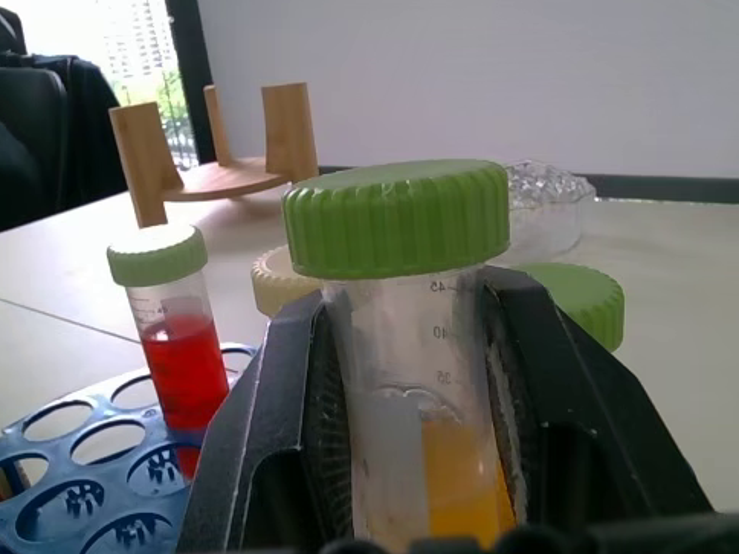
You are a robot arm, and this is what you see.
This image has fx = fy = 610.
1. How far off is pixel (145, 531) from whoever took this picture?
From the viewpoint of this photo, pixel (145, 531) is 0.185 meters away.
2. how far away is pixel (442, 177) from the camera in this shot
Looking through the camera, pixel (442, 177) is about 0.082 meters away.
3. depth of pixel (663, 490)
The z-distance from the camera to pixel (663, 490) is 0.067 meters.
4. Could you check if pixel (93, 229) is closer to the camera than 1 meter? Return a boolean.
true
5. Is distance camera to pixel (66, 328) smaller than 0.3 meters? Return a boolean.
false
